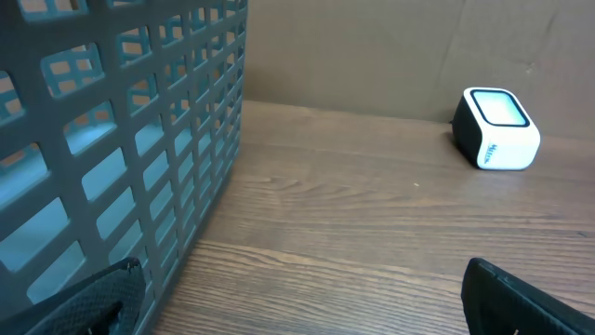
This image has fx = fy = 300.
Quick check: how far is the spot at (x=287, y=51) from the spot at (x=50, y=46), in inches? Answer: 20.4 inches
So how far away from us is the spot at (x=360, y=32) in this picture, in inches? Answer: 21.0 inches
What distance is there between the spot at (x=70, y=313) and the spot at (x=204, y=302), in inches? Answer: 8.4 inches
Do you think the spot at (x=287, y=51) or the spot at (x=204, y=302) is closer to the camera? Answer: the spot at (x=204, y=302)
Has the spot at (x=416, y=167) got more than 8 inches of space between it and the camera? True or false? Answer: true
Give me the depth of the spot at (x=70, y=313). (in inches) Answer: 2.5 inches
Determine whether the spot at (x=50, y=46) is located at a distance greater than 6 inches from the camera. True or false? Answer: false
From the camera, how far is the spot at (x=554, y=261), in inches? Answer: 12.5 inches
